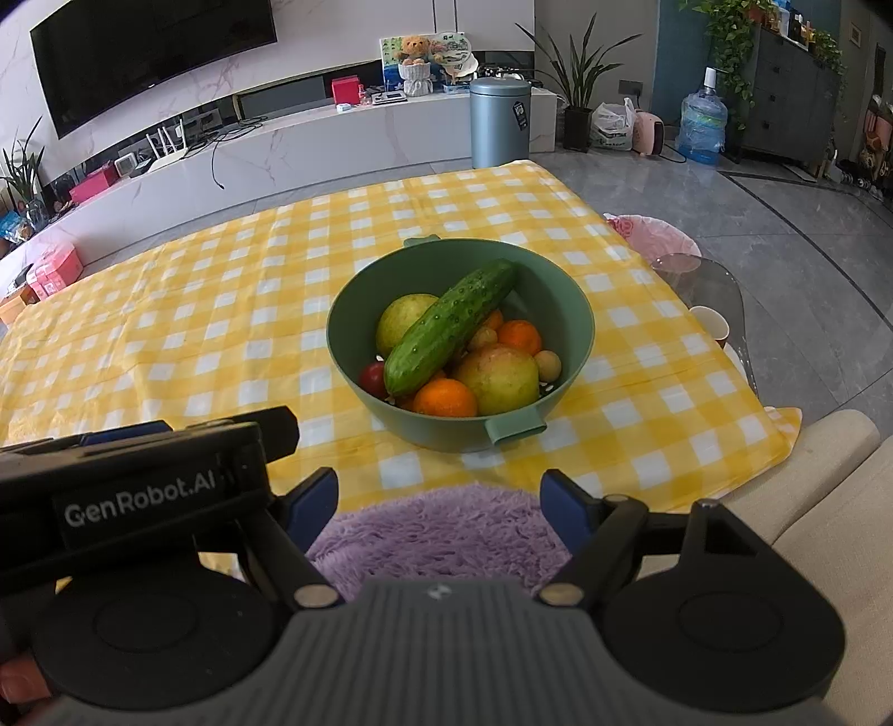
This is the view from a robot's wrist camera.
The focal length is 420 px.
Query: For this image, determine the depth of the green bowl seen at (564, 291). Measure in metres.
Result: 0.346 metres.
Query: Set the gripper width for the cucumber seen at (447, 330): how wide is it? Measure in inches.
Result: 1.5 inches.
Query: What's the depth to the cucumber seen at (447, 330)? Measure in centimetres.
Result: 28.5 centimetres.
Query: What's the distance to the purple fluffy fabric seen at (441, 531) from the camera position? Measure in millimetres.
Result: 184 millimetres.
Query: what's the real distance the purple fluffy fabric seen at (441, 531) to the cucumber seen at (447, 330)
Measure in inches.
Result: 5.7 inches.
